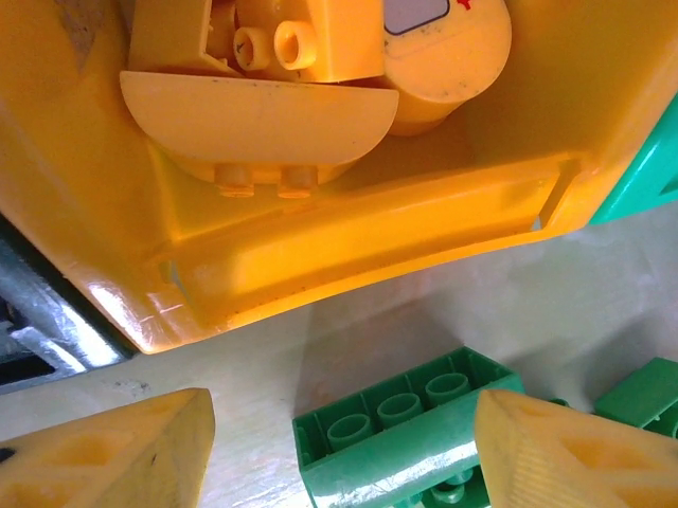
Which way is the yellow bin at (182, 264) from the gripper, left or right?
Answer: left
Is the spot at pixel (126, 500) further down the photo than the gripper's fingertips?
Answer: yes
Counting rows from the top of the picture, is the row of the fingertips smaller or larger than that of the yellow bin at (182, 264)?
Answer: larger
